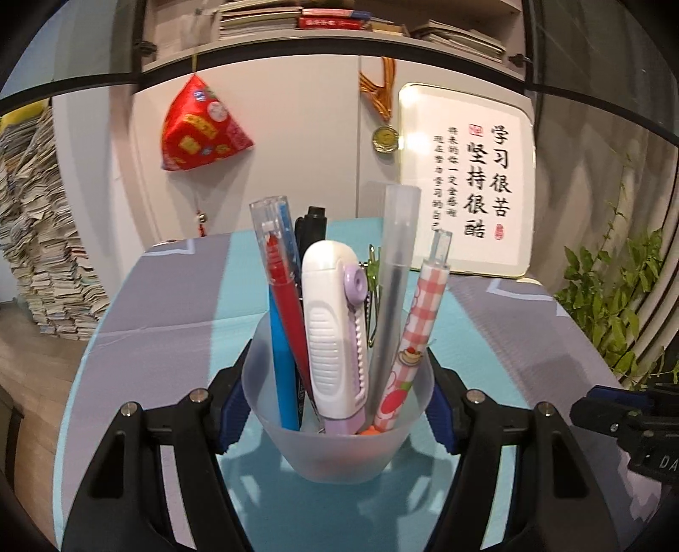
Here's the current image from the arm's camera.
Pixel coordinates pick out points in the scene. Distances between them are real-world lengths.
**Please estimate how far the spot at (486, 345) lies from the spot at (334, 350). Tell me briefly.**
Estimated: 19.9 centimeters.

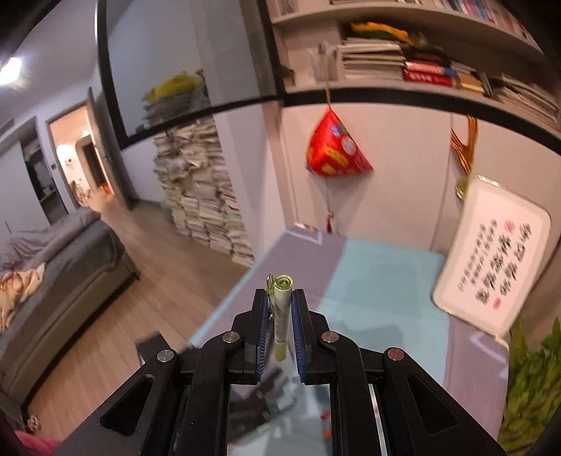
**Please estimate how far the spot at (308, 112) lies from the spot at (108, 305). Tell me briefly.**
Estimated: 166.0 centimeters.

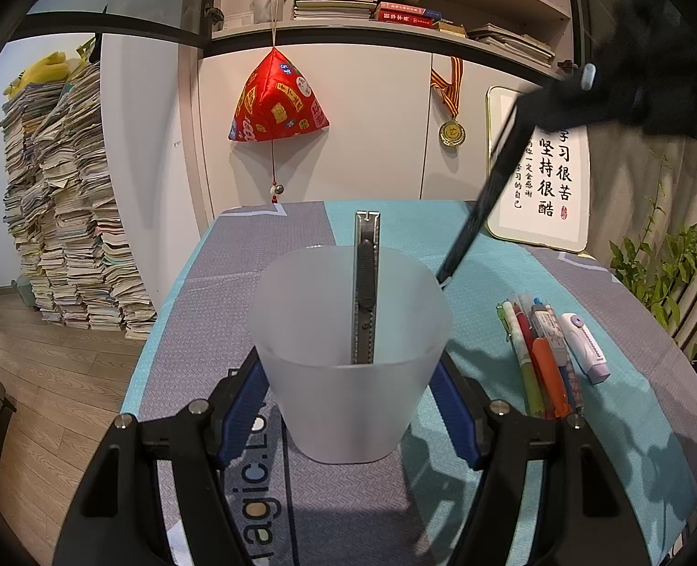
**Please estimate how far the spot at (462, 167) lies from the spot at (331, 460). Tell me briefly.**
Estimated: 69.4 centimeters.

